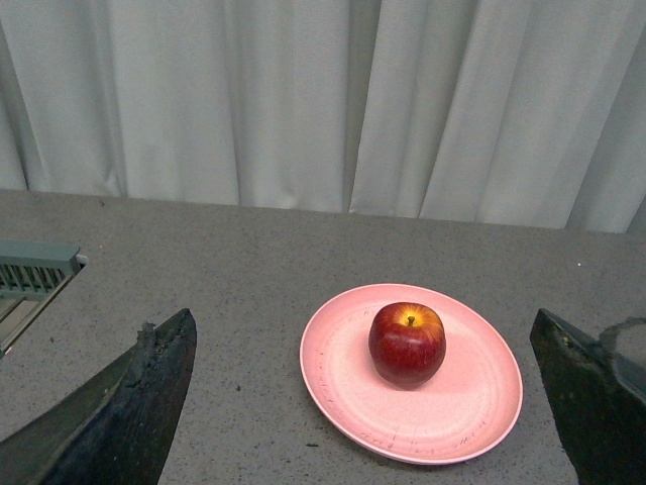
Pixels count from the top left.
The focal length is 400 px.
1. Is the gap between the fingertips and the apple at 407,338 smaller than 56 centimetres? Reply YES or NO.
YES
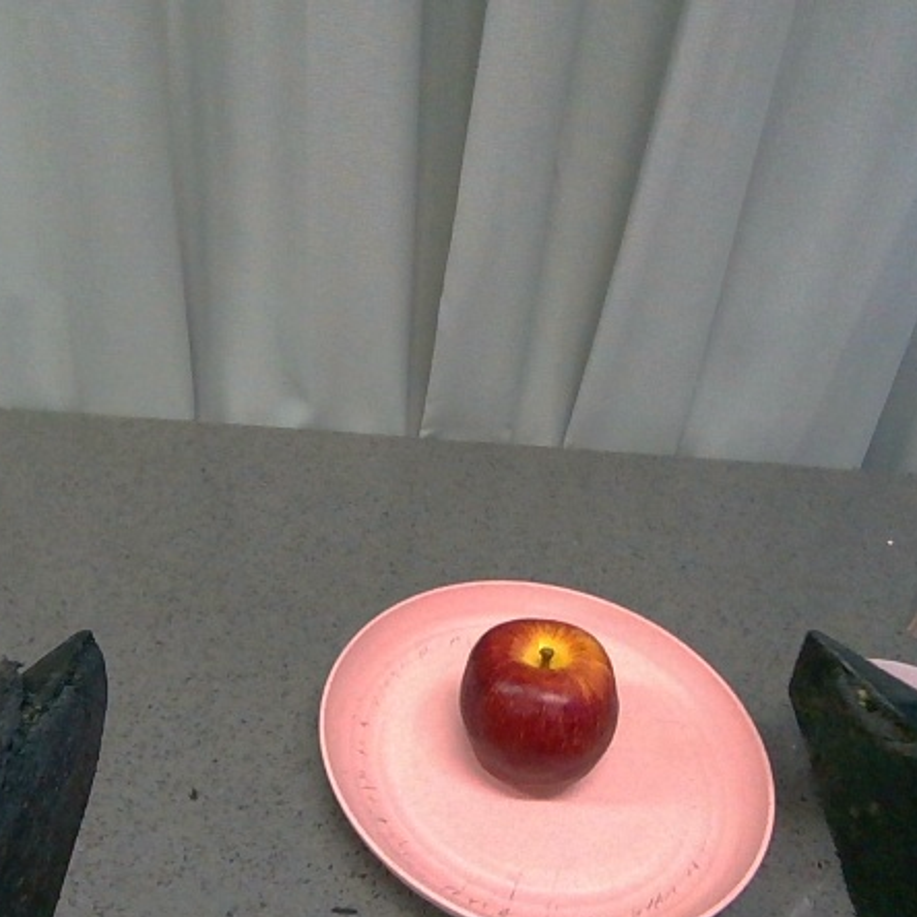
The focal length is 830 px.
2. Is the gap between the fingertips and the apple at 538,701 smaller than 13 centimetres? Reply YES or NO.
NO
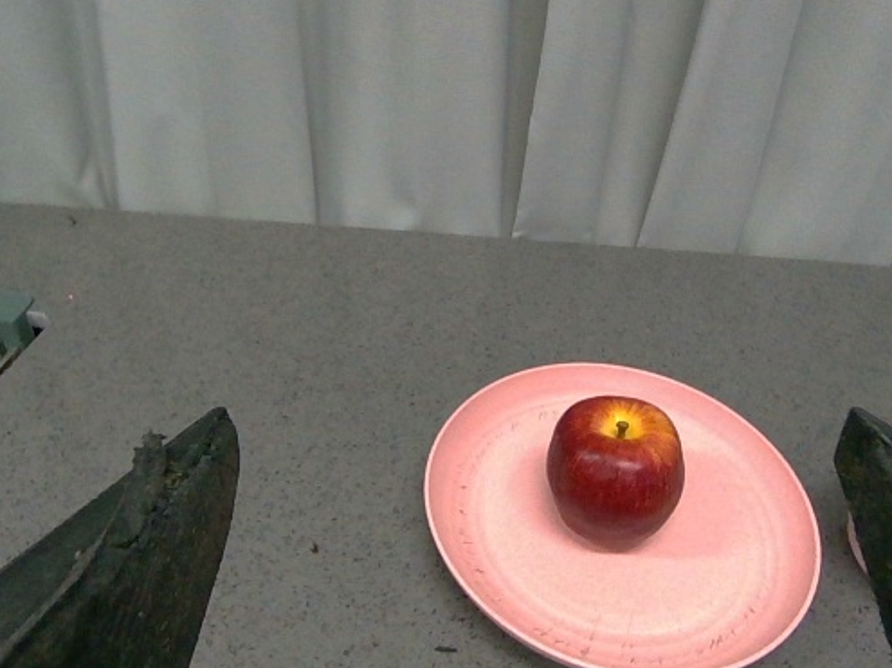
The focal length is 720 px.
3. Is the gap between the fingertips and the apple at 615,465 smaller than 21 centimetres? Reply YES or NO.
NO
